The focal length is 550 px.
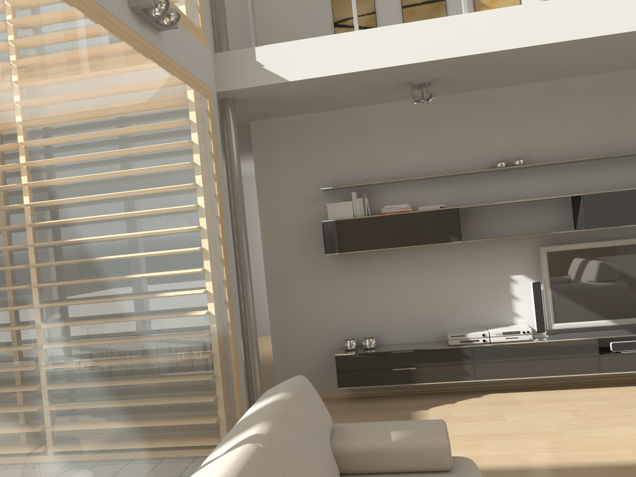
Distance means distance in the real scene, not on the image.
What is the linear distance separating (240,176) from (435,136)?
1864 millimetres

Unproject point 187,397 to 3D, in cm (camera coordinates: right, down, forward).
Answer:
(-75, 92, 318)

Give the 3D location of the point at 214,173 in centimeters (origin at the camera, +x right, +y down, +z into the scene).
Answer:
(-75, -47, 402)

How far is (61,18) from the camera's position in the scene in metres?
2.31

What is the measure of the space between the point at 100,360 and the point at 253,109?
3.04 metres

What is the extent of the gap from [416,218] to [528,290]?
1222 mm

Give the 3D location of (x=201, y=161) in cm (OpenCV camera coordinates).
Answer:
(-80, -53, 378)

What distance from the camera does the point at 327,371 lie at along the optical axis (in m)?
5.24

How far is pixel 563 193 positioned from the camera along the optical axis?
489 centimetres

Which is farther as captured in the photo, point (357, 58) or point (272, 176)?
point (272, 176)

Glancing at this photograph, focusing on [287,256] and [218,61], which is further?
[287,256]

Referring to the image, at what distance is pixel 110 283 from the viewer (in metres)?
2.48

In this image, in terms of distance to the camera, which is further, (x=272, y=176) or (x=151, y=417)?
(x=272, y=176)

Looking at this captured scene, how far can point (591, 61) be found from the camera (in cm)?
442

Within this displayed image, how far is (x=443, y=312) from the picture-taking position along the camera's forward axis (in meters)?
5.06

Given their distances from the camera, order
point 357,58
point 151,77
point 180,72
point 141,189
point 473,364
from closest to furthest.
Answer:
point 141,189 < point 151,77 < point 180,72 < point 357,58 < point 473,364

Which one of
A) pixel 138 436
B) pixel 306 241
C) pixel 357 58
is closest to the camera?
pixel 138 436

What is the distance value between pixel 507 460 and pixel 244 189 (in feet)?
22.0

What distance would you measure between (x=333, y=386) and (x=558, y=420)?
6.58 ft

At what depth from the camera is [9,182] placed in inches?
74.8

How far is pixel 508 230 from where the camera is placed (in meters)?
4.97

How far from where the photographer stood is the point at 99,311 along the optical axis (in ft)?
7.76

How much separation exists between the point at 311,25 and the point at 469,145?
6.13 ft
